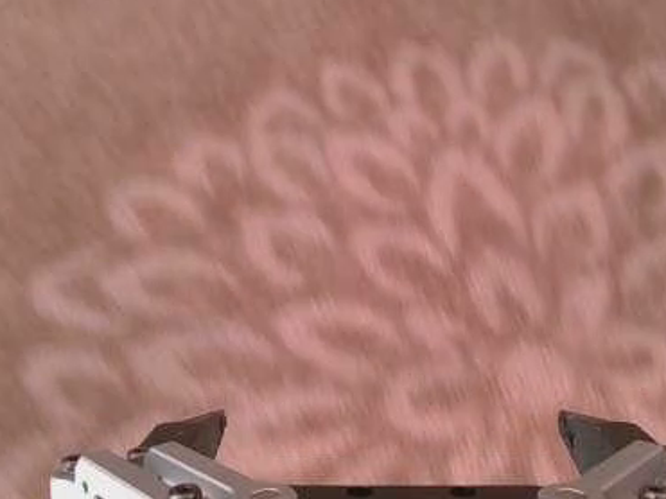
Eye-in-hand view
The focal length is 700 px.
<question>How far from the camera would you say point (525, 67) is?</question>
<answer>390 millimeters</answer>
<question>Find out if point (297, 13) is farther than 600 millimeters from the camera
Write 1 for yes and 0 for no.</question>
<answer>0</answer>
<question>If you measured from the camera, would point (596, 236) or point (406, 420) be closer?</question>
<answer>Point (406, 420)</answer>
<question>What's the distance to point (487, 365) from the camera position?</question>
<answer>286 millimeters</answer>
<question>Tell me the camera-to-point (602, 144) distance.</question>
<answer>352 millimeters</answer>
